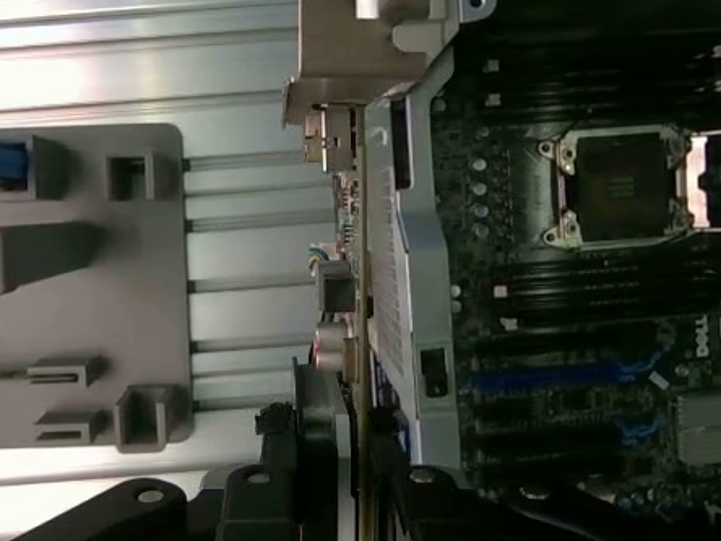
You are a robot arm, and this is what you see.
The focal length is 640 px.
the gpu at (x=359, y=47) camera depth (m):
0.13
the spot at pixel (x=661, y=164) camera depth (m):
0.41
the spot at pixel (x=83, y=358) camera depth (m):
0.40
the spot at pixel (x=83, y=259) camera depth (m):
0.39
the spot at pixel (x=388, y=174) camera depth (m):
0.27
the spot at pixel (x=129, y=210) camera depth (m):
0.40
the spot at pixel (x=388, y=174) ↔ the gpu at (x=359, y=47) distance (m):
0.15
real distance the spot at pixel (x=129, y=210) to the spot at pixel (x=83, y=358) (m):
0.10
